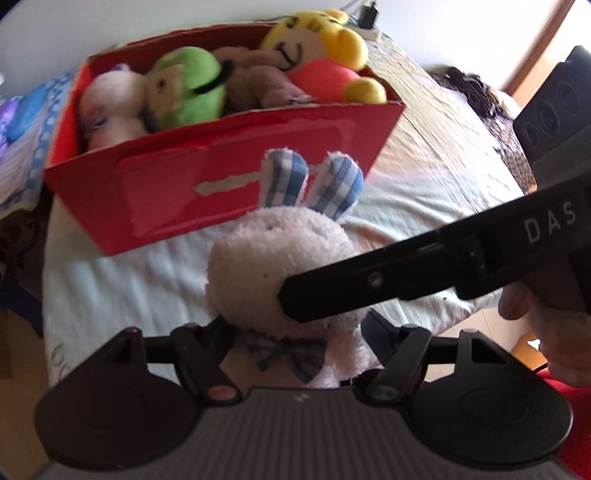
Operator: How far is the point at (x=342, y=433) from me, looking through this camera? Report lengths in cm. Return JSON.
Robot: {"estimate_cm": 5}
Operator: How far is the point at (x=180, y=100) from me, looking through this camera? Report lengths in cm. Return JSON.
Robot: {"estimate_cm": 17}
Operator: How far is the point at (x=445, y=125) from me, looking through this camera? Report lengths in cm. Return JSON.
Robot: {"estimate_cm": 44}
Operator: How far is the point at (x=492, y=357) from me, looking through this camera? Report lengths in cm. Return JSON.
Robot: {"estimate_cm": 7}
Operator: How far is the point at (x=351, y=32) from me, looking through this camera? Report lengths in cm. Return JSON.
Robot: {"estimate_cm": 20}
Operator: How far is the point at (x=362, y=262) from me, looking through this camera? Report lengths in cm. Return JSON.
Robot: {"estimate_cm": 9}
